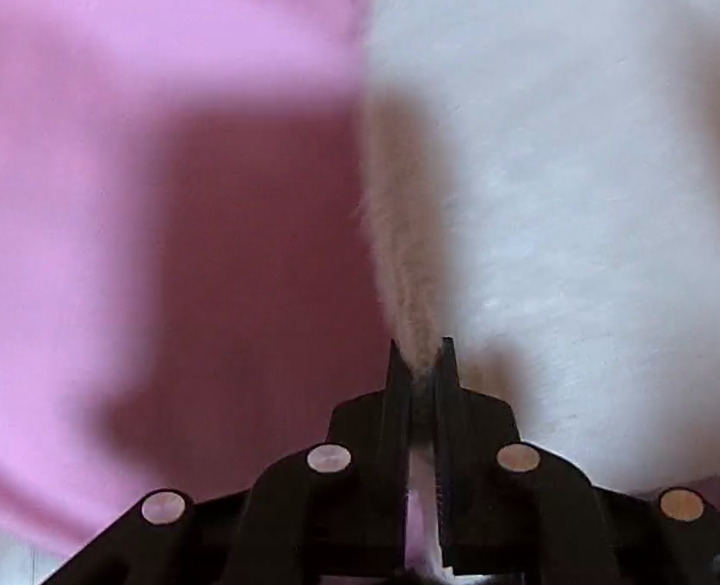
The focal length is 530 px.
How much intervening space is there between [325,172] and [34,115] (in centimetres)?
9.8

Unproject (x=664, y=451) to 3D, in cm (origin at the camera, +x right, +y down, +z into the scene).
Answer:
(10.5, 5.9, 16.0)

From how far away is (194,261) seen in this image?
0.147 m

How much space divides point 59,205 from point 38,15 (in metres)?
0.071

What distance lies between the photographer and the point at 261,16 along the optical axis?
17.8 cm

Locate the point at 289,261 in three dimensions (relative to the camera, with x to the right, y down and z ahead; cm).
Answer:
(-2.1, -0.9, 16.0)

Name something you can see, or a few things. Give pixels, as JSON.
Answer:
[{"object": "white knit garment", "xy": [587, 168]}]

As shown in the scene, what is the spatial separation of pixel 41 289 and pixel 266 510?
97 mm

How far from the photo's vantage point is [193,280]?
146 millimetres

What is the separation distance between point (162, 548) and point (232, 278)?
97 mm

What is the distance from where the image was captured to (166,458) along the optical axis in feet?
0.426

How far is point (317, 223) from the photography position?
0.167 metres

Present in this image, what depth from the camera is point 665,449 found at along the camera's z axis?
16.0 cm

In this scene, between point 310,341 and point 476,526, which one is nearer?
point 476,526

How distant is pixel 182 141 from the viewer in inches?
6.07

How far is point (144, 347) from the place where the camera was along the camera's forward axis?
0.442 ft

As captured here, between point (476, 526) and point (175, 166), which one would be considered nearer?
point (476, 526)
